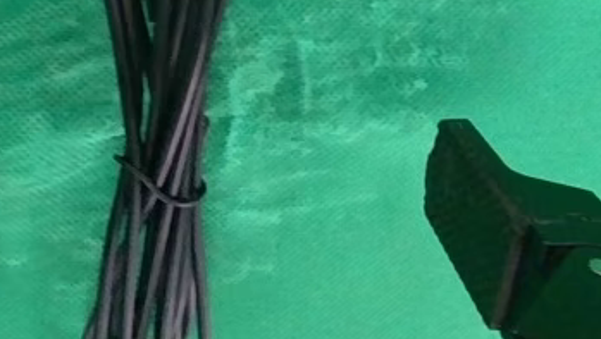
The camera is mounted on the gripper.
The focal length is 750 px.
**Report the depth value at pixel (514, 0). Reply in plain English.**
The camera sees pixel (514, 0) at a depth of 0.186 meters.

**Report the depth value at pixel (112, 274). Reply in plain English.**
The camera sees pixel (112, 274) at a depth of 0.176 meters.

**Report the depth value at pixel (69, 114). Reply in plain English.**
The camera sees pixel (69, 114) at a depth of 0.166 meters.

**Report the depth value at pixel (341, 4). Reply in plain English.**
The camera sees pixel (341, 4) at a depth of 0.175 meters.

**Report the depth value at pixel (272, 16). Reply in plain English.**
The camera sees pixel (272, 16) at a depth of 0.171 meters.

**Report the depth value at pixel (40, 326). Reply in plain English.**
The camera sees pixel (40, 326) at a depth of 0.183 meters.

